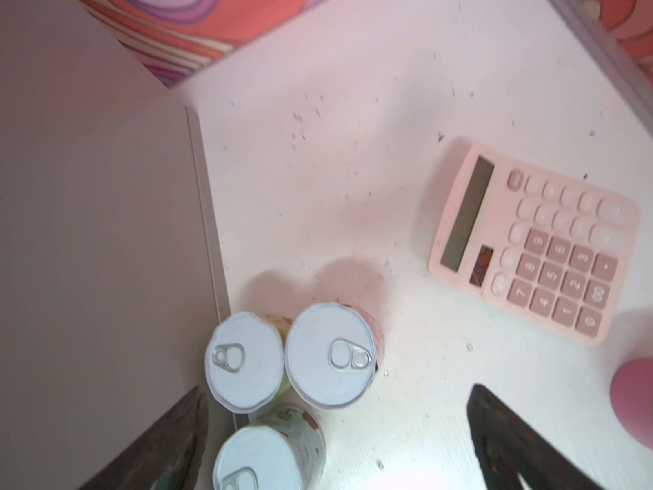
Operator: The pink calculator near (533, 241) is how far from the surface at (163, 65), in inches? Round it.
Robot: 22 inches.
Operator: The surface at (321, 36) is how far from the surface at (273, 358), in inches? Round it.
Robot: 15 inches.
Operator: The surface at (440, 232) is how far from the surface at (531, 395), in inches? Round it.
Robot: 6 inches.
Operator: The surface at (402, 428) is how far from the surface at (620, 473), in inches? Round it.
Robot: 6 inches.
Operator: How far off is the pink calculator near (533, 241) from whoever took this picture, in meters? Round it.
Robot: 0.22 meters.
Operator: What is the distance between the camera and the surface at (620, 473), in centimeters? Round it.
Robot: 19 centimeters.
